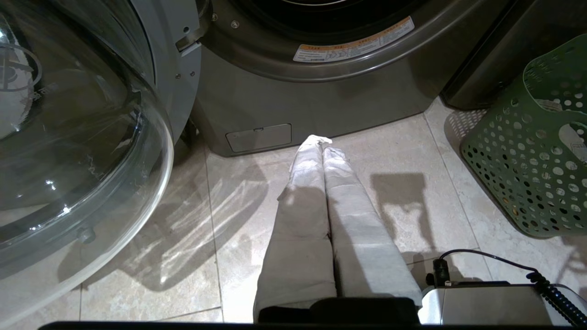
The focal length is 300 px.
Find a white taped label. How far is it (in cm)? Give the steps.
Pixel: (310, 53)
Edges: (293, 59), (413, 28)
Apparent span = sqrt((413 - 293)^2 + (59 - 28)^2) = 124 px
True span ≈ 23.7 cm
Depth = focal length * true span / apparent span = 300 * 23.7 / 124 = 57.3 cm
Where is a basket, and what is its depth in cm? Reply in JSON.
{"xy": [523, 147], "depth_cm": 62.3}
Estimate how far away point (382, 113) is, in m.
0.80
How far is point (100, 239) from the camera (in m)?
0.33
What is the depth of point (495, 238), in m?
0.76
